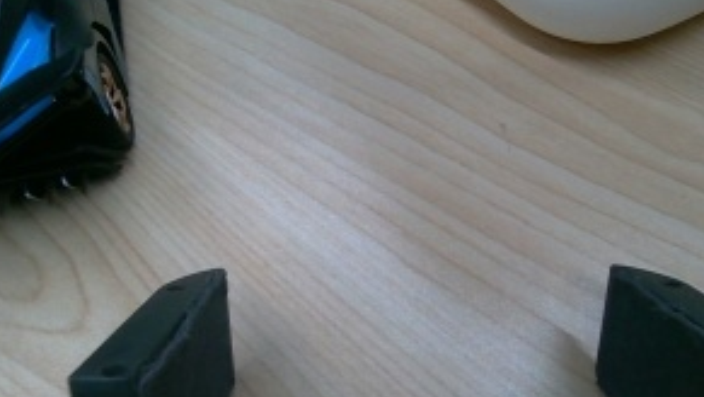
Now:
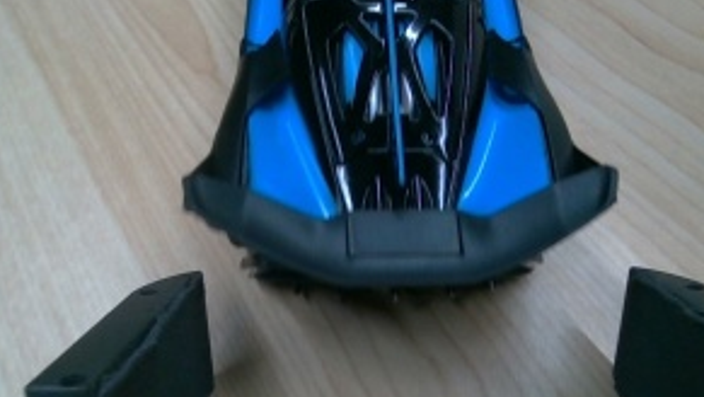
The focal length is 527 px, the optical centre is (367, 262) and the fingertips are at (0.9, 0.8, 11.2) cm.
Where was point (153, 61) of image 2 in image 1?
out of view
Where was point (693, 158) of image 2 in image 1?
[284, 56]
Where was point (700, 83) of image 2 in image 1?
out of view
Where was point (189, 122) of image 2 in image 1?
out of view
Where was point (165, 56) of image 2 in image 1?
out of view
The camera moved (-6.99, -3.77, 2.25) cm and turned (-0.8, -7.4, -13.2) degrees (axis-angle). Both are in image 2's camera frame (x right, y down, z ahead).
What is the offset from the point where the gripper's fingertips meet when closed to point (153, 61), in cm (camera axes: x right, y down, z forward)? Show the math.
Same point in image 1: out of view, so can't triangulate
Depth by eye ≈ 14.4 cm
Right of the camera = (x - centre x) × depth / focal length = (153 - 367) × 14.4 / 527 = -5.8 cm
Down from the camera = (y - centre y) × depth / focal length = (61 - 262) × 14.4 / 527 = -5.5 cm
From the fingertips = (right, down, depth) - fingertips = (-5.8, -5.5, 14.4) - (0.9, 0.8, 11.2) = (-6.7, -6.3, 3.2) cm
Is that point where the fingertips would close? no
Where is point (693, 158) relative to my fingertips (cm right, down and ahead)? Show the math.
Same point in image 1: (284, 56)
Lens distortion: small
Corrected for the turn = (284, 56) rotated by (0.8, 7.4, 13.2) degrees = (402, 43)
Parallax in x = 402 - 693 = -291 px
Pixels from centre = 402 - 367 = 35 px
Depth = (focal length × move right - pixels from centre × move ahead) / parallax = (527 × (-6.99) - 35 × 2.25) / (-291) = (-3683.73 - 78.75) / (-291) = -3762.48 / (-291) = 12.9 cm
Right of the camera = (x - centre x) × depth / focal length = (693 - 367) × 12.9 / 527 = 8.0 cm
Down from the camera = (y - centre y) × depth / focal length = (158 - 262) × 12.9 / 527 = -2.5 cm
From the fingertips = (right, down, depth) - fingertips = (8.0, -2.5, 12.9) - (0.9, 0.8, 11.2) = (7.1, -3.3, 1.7) cm
Is that point where the fingertips would close? no
